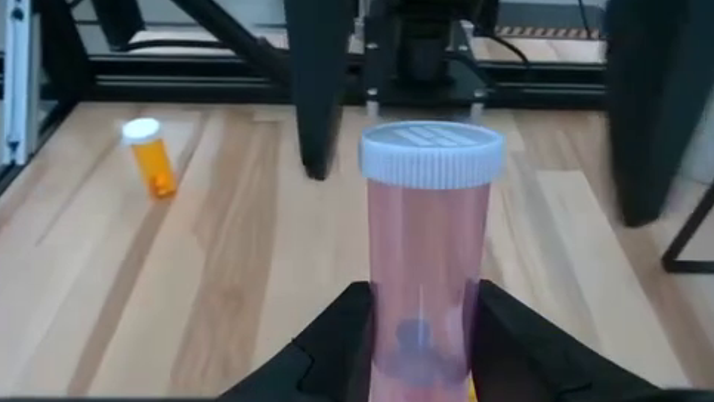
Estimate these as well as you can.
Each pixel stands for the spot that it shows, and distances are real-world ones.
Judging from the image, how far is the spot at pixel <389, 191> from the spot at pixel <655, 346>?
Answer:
approximately 29.5 cm
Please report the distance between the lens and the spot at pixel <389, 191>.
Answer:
approximately 8.5 cm
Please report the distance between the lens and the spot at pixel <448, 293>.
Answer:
approximately 9.0 cm
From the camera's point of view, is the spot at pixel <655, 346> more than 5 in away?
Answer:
yes
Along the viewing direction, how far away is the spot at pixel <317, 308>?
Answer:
approximately 31.6 cm
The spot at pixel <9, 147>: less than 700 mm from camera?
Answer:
yes
